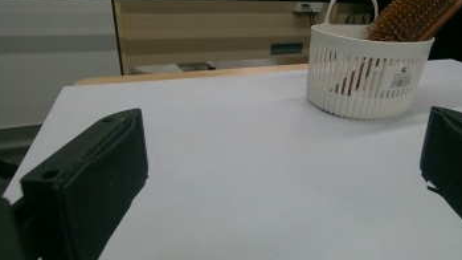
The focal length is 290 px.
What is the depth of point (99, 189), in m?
0.066
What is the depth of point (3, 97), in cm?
124.9
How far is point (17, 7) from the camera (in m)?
1.150
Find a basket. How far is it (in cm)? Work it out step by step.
Location: (364, 72)
Endpoints: (311, 37), (419, 75)
Size in the image = sqrt((419 - 311)**2 + (75 - 37)**2) = 114 px
Physical size ~ 14.2 cm
Distance = focal length * physical size / size in the image = 290 * 14.2 / 114 = 36.1 cm
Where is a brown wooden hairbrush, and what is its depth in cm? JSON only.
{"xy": [418, 11], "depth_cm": 38.3}
